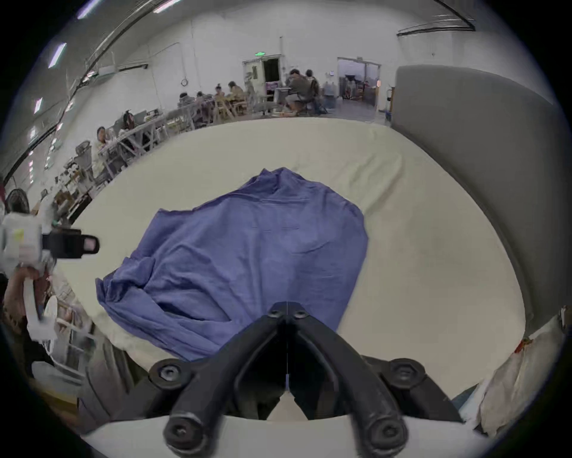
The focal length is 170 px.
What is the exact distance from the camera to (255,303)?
21.9 cm

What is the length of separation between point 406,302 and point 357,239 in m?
0.138

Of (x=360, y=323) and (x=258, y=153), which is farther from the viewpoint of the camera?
(x=258, y=153)

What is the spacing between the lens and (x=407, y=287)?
0.215m

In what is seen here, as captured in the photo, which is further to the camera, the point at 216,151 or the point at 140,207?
the point at 216,151

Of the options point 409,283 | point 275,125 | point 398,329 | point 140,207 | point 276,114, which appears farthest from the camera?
point 276,114

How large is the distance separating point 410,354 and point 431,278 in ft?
0.457

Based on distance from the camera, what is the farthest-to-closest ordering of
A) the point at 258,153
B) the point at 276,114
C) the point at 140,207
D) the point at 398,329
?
the point at 276,114
the point at 258,153
the point at 140,207
the point at 398,329

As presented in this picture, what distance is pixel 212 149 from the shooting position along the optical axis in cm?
71.2

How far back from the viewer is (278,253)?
0.273 meters

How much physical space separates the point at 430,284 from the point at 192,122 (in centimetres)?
333.5

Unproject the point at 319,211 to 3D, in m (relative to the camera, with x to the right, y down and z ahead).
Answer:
(0.066, -0.035, 0.330)

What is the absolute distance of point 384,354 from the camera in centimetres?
15.6

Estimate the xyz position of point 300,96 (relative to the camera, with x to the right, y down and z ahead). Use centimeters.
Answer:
(33.8, -308.5, 315.7)

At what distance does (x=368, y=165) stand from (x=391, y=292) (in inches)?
16.75

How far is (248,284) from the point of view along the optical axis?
0.239m

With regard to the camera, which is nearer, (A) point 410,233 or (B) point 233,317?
(B) point 233,317

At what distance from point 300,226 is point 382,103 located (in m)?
7.795

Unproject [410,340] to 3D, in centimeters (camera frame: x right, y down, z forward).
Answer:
(17.3, 15.5, 15.9)

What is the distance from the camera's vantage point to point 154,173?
0.616 m

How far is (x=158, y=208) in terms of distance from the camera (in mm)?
405

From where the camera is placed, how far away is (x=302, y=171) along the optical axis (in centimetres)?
47.0

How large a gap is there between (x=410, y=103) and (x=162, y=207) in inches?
52.94
